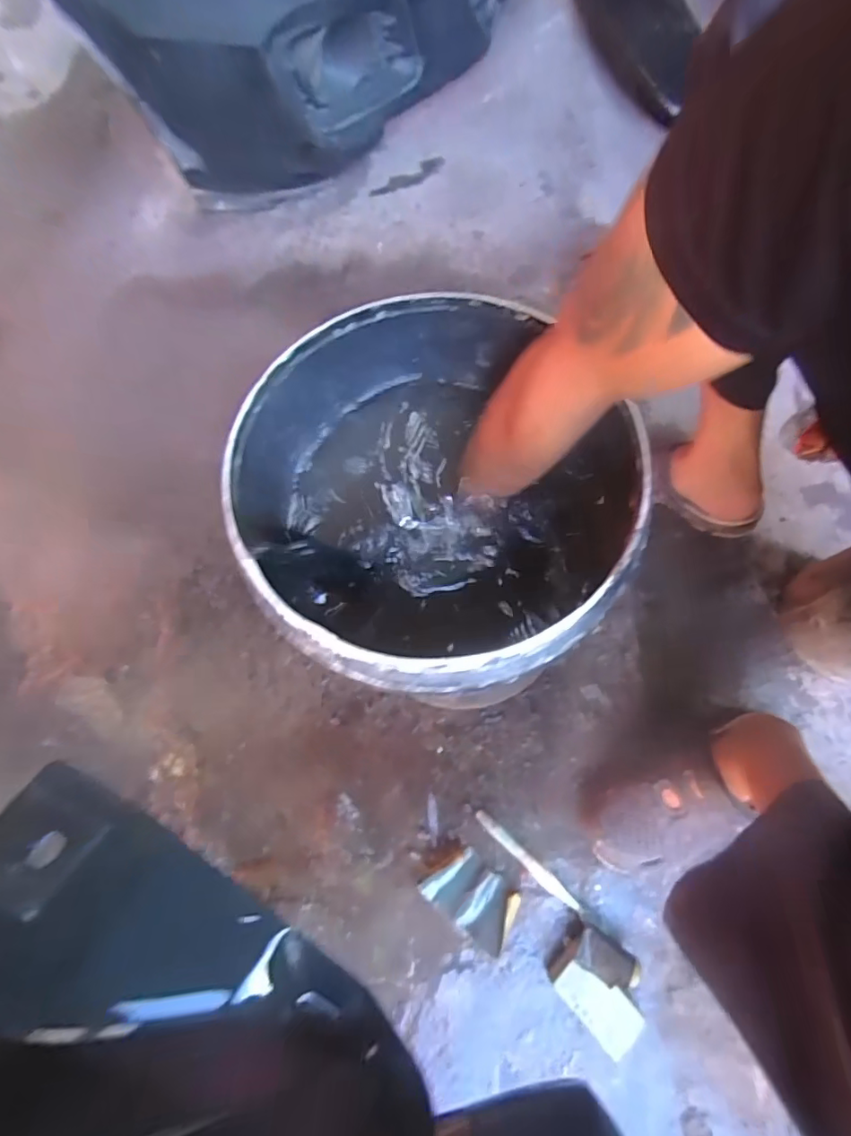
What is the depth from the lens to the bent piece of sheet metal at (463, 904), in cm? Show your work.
Opposite edges: (423, 857), (506, 936)
True size across the view ≈ 12.8 cm
Size in the image = sqrt((506 - 423)^2 + (936 - 857)^2) = 115 px
Focal length ≈ 540 px
Distance from the camera = focal length * true size / size in the image = 540 * 12.8 / 115 = 60.1 cm
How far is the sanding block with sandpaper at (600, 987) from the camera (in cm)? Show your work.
Opposite edges: (561, 932), (642, 1031)
True size across the view ≈ 13.5 cm
Size in the image = sqrt((642 - 561)^2 + (1031 - 932)^2) = 128 px
Distance from the camera = focal length * true size / size in the image = 540 * 13.5 / 128 = 57.0 cm
